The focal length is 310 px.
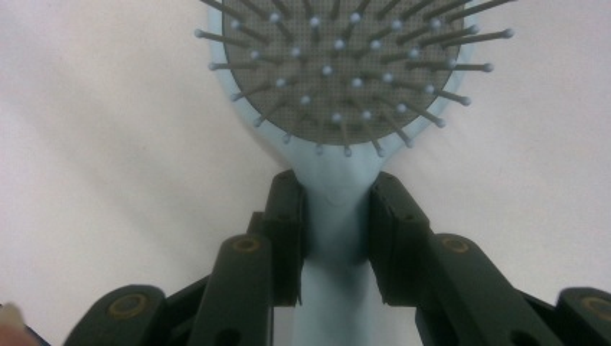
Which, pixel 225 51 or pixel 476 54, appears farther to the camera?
pixel 476 54

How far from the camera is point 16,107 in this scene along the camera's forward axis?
4.28 inches

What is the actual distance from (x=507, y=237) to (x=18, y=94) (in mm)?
180

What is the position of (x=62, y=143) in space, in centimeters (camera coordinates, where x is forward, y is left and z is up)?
(11.1, 8.6, 1.0)

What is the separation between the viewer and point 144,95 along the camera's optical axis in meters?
0.107

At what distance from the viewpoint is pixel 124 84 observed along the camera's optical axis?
10.6cm

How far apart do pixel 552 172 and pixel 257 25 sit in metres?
0.108

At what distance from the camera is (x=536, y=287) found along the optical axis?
4.52 inches

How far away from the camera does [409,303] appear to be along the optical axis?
75 millimetres

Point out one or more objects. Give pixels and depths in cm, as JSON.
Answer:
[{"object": "hairbrush", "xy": [346, 71], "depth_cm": 7.3}]

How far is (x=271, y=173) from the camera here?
0.363 feet

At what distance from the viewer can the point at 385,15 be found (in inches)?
2.78

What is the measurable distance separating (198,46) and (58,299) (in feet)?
0.368

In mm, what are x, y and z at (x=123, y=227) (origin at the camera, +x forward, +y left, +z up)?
(116, 68, -20)

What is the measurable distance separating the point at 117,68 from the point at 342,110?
0.267ft

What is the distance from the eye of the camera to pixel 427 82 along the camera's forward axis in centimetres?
7.3

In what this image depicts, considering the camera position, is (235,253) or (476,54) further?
(476,54)

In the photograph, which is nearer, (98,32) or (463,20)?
(463,20)
